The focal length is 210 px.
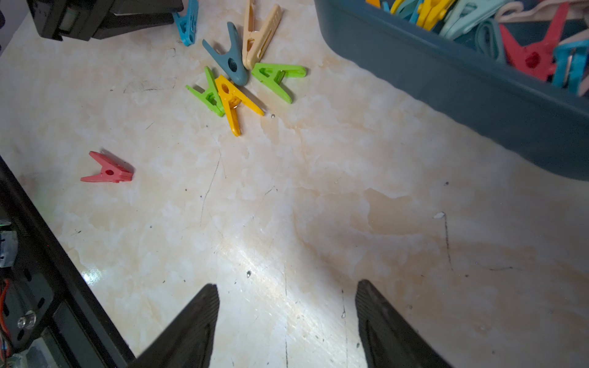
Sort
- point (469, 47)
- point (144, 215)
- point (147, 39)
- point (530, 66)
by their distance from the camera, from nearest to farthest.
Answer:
point (530, 66), point (469, 47), point (144, 215), point (147, 39)

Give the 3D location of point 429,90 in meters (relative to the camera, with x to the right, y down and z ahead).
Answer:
(0.091, -0.053, 0.132)

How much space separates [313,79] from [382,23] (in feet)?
0.264

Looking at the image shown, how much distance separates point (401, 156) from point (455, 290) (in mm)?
89

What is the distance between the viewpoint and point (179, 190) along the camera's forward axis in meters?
0.196

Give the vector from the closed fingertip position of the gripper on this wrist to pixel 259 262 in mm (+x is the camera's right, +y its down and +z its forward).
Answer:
(-23, 12, 72)

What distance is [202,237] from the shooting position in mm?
183

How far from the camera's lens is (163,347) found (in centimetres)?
6.2

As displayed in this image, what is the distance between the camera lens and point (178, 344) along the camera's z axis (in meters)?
0.063

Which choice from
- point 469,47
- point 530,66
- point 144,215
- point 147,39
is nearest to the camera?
point 530,66

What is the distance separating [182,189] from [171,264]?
6.3 centimetres

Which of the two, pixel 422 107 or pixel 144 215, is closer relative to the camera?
pixel 422 107

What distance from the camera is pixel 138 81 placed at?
230 mm

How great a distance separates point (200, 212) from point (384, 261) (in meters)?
0.156

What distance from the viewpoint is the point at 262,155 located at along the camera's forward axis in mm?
181

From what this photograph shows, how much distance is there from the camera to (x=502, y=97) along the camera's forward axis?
0.098m

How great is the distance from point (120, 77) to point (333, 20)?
0.816 feet

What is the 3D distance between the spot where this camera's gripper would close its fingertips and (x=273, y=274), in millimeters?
71

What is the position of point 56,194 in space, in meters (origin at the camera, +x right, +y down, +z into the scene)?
(-0.266, 0.016, 0.236)

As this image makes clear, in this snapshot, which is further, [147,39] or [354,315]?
[147,39]

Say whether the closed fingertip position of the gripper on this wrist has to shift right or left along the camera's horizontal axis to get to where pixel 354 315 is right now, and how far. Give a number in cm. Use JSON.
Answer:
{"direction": "right", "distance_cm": 4.6}

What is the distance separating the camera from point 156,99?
22.0 centimetres

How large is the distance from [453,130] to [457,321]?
118 mm

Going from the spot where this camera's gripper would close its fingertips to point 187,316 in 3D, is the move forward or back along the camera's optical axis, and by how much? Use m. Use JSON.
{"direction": "back", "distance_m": 0.021}

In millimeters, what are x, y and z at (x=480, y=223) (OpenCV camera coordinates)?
(127, 27, 136)

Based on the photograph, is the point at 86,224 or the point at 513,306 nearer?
the point at 513,306

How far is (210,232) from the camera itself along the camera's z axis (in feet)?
0.596
